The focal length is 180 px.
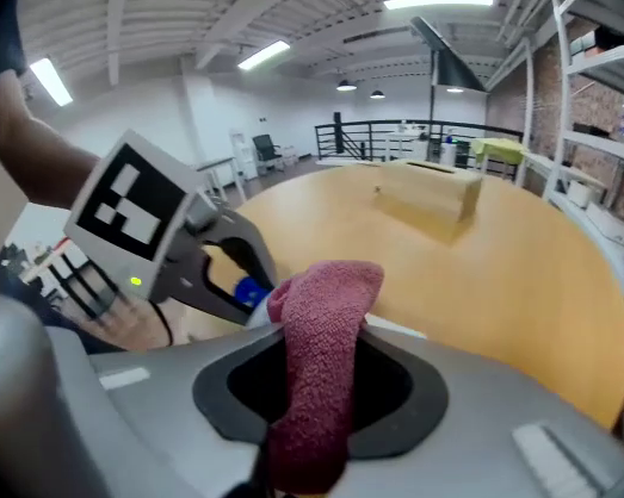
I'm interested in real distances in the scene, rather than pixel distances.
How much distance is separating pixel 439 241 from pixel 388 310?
17.1 centimetres

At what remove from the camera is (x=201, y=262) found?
0.459 feet

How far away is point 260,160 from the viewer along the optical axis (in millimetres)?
3963

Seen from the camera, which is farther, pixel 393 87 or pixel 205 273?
pixel 393 87

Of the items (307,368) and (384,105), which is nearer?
(307,368)

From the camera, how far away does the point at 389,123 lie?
289.7cm

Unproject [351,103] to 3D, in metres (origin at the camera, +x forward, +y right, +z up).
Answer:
(4.819, 1.255, 4.860)

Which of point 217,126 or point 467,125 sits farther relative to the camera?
point 217,126

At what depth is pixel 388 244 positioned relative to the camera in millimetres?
287

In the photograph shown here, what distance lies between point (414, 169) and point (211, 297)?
0.434 metres

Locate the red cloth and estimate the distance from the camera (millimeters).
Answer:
(322, 306), 91 millimeters

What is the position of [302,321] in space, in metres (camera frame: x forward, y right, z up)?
(0.087, -0.005, -0.036)

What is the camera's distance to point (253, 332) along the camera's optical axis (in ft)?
0.289

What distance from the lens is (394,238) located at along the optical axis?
0.296 meters

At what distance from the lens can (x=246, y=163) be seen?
3.794 metres

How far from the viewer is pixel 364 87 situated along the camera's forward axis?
4.310m

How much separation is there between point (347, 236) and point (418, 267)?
0.443 ft

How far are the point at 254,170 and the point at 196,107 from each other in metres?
1.895
